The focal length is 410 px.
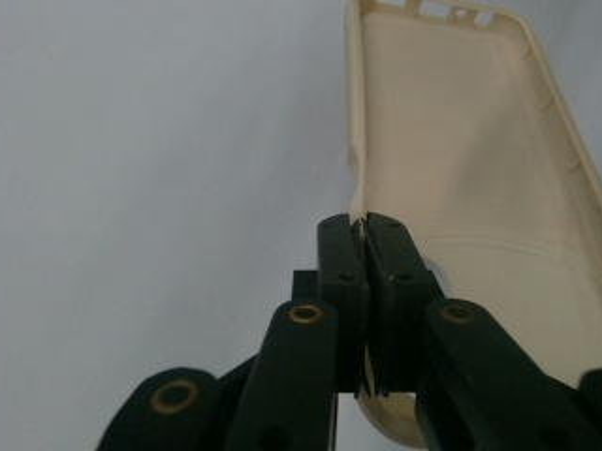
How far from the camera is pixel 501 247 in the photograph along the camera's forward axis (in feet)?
0.358

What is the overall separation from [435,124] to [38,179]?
0.785 ft

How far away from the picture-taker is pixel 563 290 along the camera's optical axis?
0.330ft

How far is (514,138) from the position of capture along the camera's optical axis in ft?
0.462

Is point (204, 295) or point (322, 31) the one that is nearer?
point (204, 295)

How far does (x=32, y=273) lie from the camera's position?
0.241 m

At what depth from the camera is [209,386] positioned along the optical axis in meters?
0.058

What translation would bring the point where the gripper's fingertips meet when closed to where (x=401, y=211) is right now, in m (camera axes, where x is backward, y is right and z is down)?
(-0.002, 0.015, -0.012)

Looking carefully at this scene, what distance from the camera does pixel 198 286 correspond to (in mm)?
220

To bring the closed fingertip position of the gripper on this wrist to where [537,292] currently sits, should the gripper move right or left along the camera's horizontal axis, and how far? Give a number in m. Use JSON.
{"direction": "right", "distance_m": 0.045}

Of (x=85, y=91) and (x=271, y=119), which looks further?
(x=85, y=91)

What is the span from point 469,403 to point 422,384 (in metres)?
0.022

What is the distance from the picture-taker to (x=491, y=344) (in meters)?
0.061

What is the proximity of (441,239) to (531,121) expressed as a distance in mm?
75

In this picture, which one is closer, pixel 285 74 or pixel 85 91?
pixel 285 74

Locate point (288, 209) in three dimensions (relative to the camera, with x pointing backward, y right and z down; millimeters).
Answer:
(-222, -6, -9)

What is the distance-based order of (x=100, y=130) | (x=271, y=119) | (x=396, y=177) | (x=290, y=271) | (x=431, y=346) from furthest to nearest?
1. (x=100, y=130)
2. (x=271, y=119)
3. (x=290, y=271)
4. (x=396, y=177)
5. (x=431, y=346)

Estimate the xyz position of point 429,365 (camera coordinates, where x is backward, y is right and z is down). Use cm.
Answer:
(-7.0, 2.3, 2.5)

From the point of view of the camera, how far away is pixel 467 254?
107mm

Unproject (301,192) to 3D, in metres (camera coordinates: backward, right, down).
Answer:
(-0.223, 0.001, -0.018)

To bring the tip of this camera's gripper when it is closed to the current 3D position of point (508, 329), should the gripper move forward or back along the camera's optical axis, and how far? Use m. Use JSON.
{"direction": "back", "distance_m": 0.018}

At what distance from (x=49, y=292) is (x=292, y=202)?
147mm

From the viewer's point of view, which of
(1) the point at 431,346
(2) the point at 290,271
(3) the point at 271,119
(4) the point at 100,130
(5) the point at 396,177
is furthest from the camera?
(4) the point at 100,130

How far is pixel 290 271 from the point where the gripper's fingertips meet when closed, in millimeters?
103

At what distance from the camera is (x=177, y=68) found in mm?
260

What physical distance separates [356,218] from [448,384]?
0.156 feet
